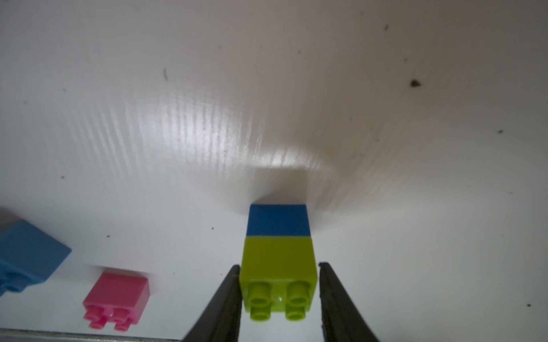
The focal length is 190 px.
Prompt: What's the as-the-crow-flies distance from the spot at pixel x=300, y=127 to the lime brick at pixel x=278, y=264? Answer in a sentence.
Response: I get 5.6 cm.

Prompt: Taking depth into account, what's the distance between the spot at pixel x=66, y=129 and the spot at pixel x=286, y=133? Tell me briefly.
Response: Estimated: 9.2 cm.

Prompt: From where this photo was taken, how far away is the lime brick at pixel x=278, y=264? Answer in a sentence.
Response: The camera is 8.3 cm from the lime brick at pixel x=278, y=264.

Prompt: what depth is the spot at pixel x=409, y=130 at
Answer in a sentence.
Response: The depth is 8.8 cm.

